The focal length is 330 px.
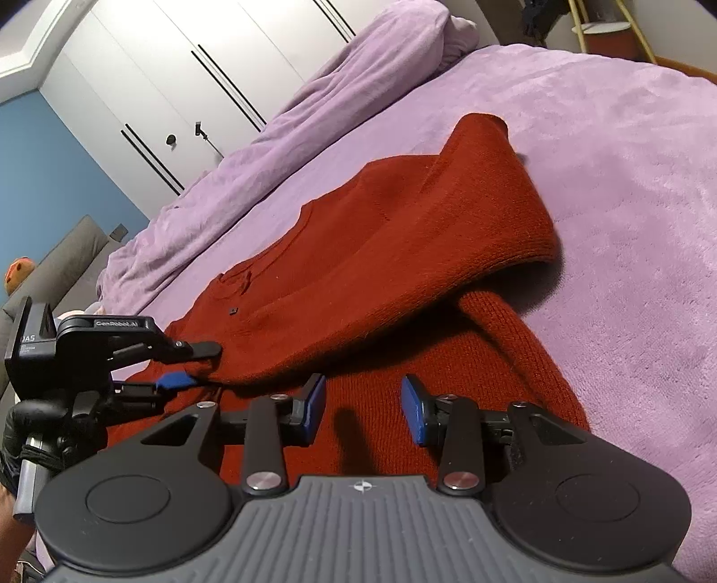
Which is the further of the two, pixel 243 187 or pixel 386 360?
pixel 243 187

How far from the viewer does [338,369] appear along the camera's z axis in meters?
0.17

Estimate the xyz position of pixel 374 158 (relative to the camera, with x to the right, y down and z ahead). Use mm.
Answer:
(17, -201, 432)

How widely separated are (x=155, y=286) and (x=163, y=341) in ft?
2.60

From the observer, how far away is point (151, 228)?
1043 millimetres

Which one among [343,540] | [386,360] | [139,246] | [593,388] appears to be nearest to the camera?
[343,540]

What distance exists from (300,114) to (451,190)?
799 millimetres

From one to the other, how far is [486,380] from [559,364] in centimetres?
3.1

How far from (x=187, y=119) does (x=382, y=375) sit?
2.41m

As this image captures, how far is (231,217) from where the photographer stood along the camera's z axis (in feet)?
2.40

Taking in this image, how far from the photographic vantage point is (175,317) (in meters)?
0.56

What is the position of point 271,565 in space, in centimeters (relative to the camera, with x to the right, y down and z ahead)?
(-1.3, 3.7, 3.6)

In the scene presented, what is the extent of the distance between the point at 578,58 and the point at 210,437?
1.826ft

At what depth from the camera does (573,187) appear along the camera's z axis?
0.17m

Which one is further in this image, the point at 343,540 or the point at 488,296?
the point at 488,296

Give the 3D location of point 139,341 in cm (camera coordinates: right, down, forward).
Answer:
(-17.0, 2.8, 21.2)

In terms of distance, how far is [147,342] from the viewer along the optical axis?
0.718 feet

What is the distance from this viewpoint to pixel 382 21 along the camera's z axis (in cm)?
64.2

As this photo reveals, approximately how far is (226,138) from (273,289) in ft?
7.01

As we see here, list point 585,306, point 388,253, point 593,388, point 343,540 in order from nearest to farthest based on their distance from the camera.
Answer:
point 343,540 → point 593,388 → point 585,306 → point 388,253

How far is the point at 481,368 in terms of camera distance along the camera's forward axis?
127mm

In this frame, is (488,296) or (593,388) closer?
(593,388)

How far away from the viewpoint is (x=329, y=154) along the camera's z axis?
0.62 meters
